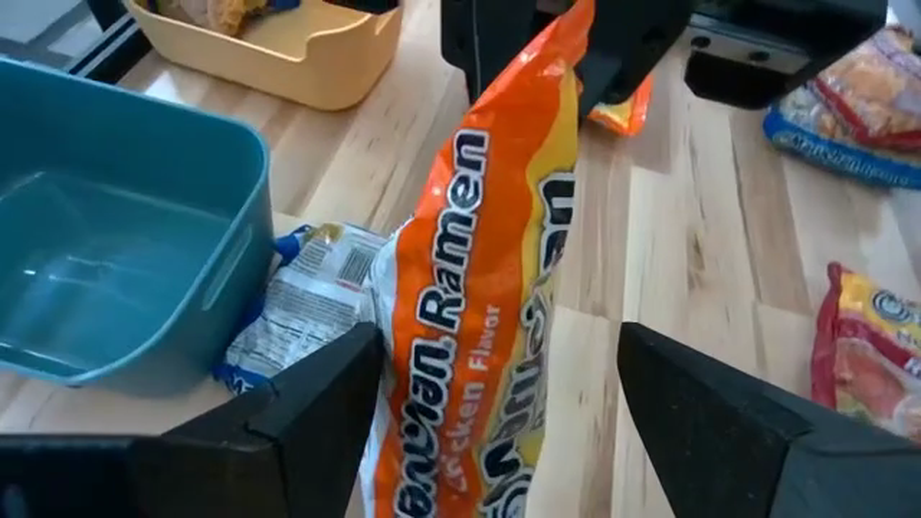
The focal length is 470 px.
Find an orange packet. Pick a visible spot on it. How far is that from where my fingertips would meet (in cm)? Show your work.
Where the fingertips would meet: pixel (506, 344), depth ~ 11.0 cm
Orange packet: pixel (482, 274), depth ~ 8.8 cm
Ahead = object depth - fingertip depth = 8.8 - 11.0 = -2.2 cm
Right of the fingertips ~ -0.6 cm
Down from the fingertips ~ -1.7 cm
Distance = sqrt(ahead**2 + right**2 + down**2) = sqrt((-2.2)**2 + (-0.6)**2 + (-1.7)**2) = 2.8 cm
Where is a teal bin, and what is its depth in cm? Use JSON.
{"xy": [87, 274], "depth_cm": 27.1}
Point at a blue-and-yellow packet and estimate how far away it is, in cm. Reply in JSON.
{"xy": [311, 288], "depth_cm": 25.1}
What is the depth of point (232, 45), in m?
0.335
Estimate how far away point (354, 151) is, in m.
0.351
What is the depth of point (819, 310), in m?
0.308
